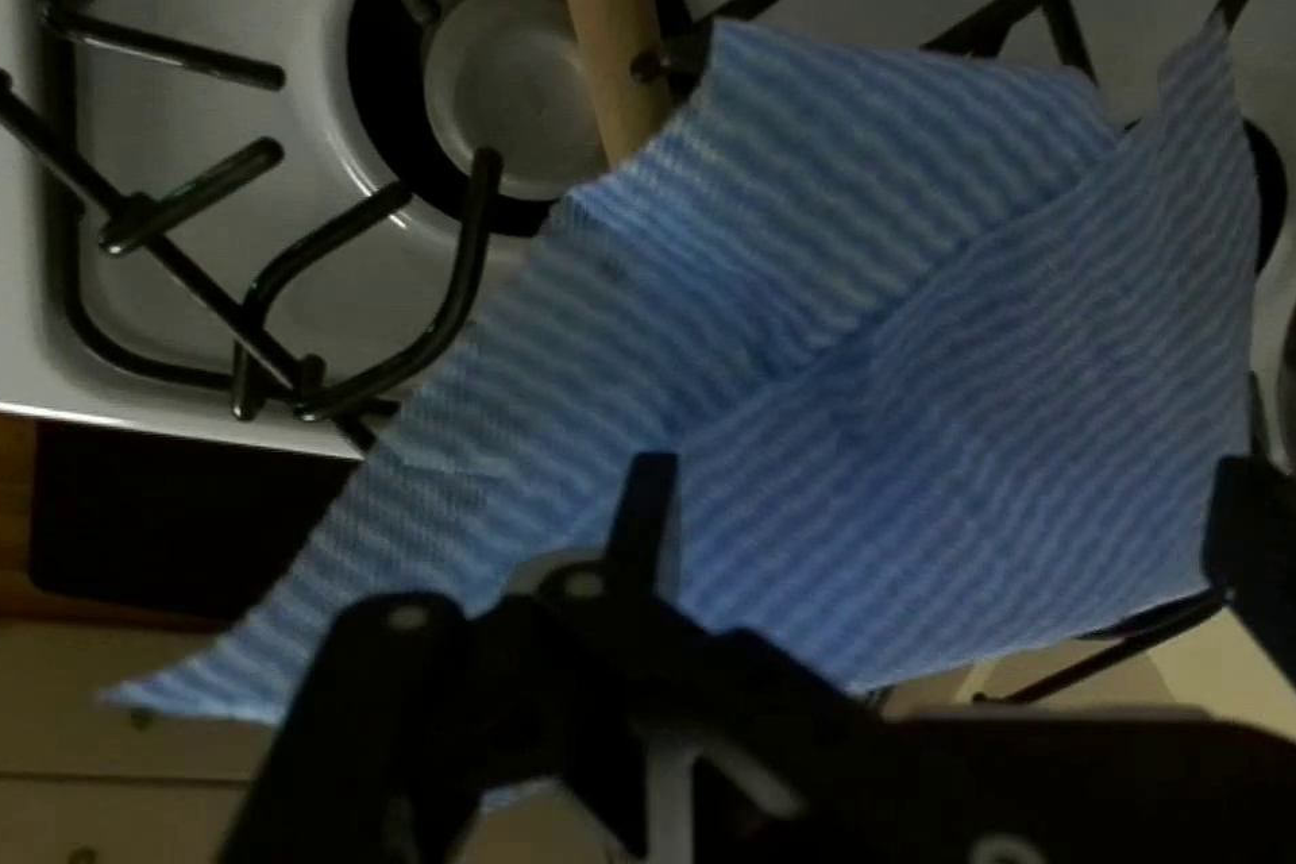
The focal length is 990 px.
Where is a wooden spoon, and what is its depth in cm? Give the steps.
Position in the image: (609, 19)
Edges: (574, 31), (657, 12)
Span in the image = √((657 − 574)² + (31 − 12)²) = 85 px
True span ≈ 2.3 cm
Depth = focal length × true span / span in the image = 990 × 2.3 / 85 = 26.8 cm
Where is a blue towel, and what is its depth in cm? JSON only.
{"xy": [964, 432], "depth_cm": 17.6}
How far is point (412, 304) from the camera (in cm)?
32.3
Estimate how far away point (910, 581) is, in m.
0.175
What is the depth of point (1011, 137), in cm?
17.0
